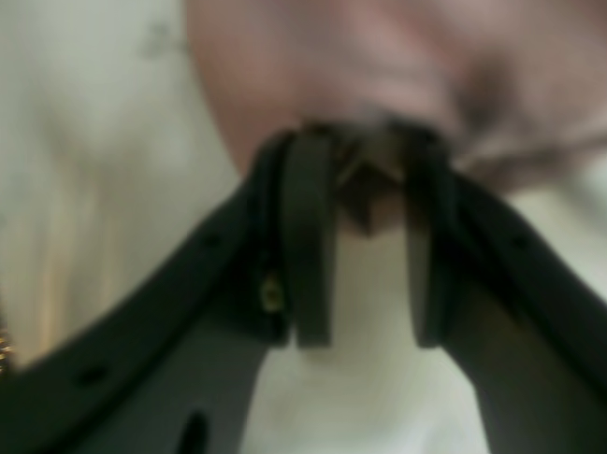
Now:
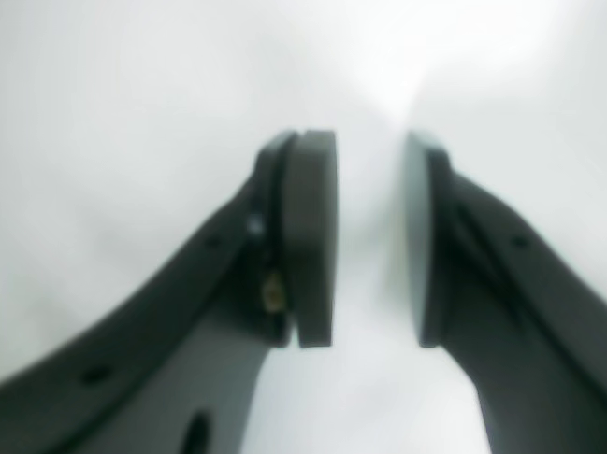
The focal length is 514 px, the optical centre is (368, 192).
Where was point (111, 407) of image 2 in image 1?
on the gripper
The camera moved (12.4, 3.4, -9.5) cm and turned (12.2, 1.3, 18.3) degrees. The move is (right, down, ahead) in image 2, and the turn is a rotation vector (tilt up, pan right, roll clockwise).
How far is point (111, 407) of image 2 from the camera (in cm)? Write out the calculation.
In image 1: it moves with the camera, so can't triangulate
Depth ≈ 5.2 cm
